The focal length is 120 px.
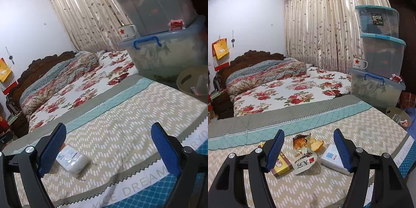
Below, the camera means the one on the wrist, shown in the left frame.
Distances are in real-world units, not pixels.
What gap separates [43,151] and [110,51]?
186.3cm

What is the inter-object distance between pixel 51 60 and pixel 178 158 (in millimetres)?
2602

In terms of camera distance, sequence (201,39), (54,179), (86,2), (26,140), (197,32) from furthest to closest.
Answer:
(86,2), (26,140), (201,39), (197,32), (54,179)

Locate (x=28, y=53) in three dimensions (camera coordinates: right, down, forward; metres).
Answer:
(-1.525, -0.982, 1.991)

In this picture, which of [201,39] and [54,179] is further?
[201,39]

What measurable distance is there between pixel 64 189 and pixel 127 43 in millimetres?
686

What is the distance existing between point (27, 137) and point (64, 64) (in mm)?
1789

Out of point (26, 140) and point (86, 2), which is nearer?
point (26, 140)

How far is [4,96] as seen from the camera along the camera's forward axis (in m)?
1.849

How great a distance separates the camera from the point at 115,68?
1136 mm

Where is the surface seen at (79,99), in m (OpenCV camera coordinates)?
(-0.192, -0.037, 0.955)

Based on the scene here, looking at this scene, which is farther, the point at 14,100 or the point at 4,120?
the point at 14,100

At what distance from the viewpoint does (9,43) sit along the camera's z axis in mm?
1696

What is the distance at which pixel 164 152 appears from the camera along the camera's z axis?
0.085 metres

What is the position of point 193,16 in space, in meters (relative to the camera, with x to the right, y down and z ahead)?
(0.543, -0.513, 0.449)

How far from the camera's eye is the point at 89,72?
159.6 centimetres

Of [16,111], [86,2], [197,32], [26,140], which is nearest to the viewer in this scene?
[197,32]

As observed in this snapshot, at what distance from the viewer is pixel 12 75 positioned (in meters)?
1.881

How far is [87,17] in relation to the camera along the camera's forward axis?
5.069 ft

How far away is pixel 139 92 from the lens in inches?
19.20

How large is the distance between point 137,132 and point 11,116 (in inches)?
87.02

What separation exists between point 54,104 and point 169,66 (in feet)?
3.551

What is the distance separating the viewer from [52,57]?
7.356 feet
